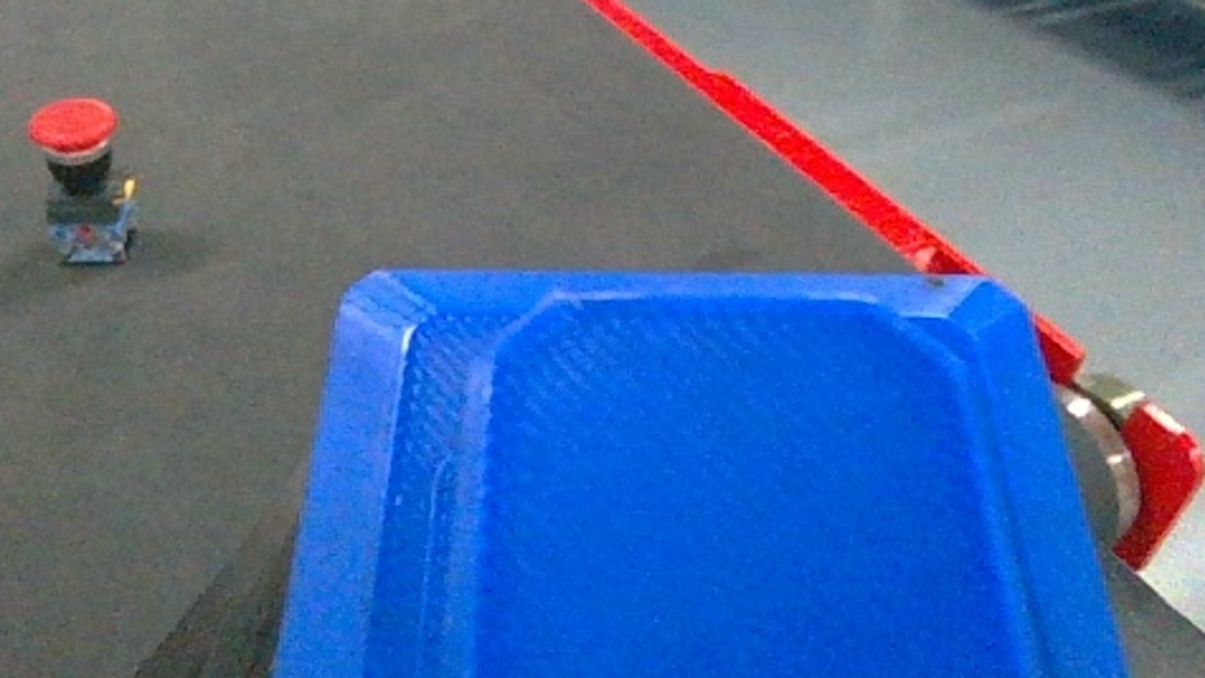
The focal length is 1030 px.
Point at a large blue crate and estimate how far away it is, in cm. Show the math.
Location: (711, 526)
Opposite edges: (303, 525), (1084, 525)
Apparent size = 1084 - 303 = 781 px
Physical size ≈ 4.9 cm
Distance = focal length · physical size / apparent size = 1030 · 4.9 / 781 = 6.5 cm
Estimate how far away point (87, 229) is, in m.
0.495
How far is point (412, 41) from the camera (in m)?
0.763
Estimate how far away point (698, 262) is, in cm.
55.1
